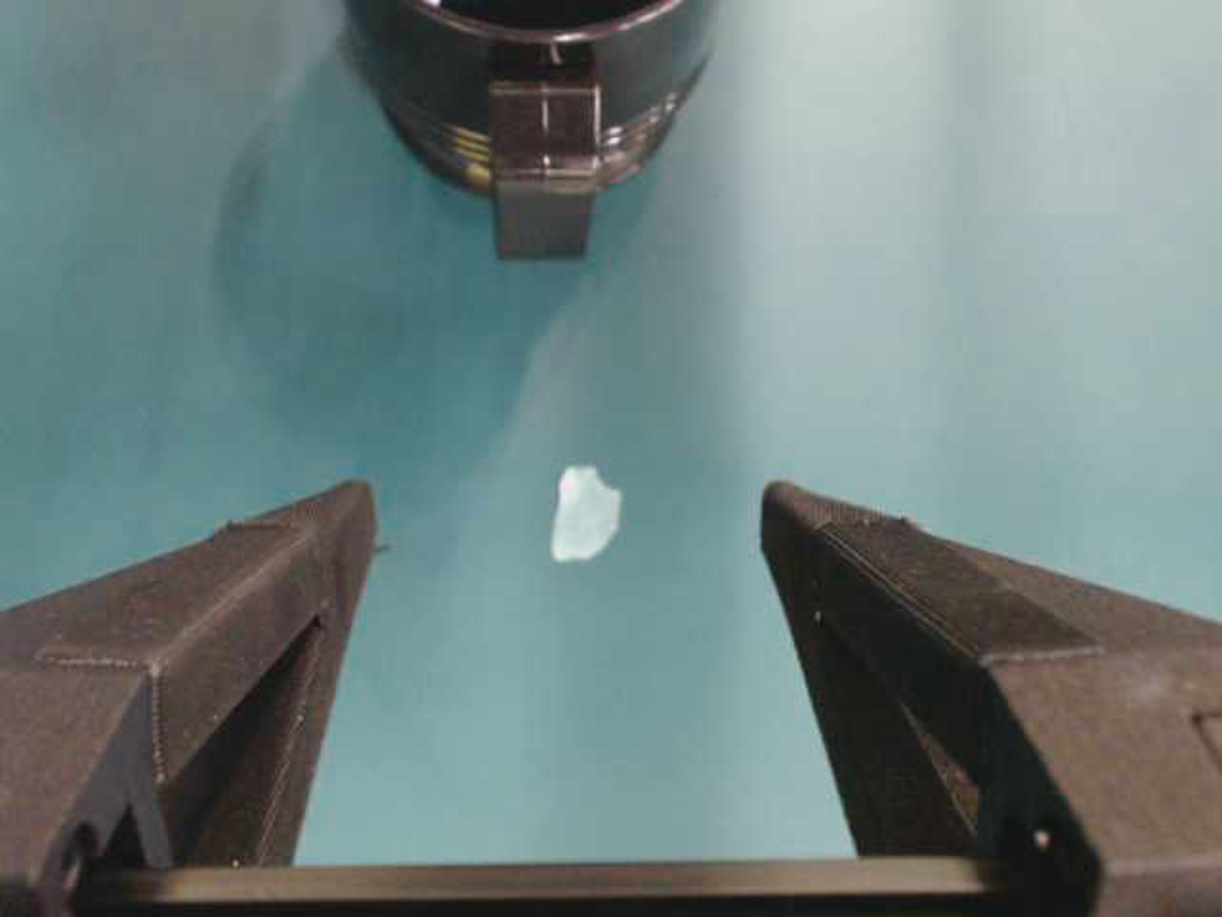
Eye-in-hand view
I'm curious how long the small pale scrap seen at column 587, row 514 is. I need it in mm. around 17 millimetres
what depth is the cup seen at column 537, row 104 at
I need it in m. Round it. That's 0.18 metres.
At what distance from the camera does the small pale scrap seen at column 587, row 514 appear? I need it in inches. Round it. The camera is 9 inches from the small pale scrap seen at column 587, row 514.
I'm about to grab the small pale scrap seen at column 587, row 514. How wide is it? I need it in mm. Roughly 12 millimetres.
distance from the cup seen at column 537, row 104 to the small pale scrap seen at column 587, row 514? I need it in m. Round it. ~0.08 metres
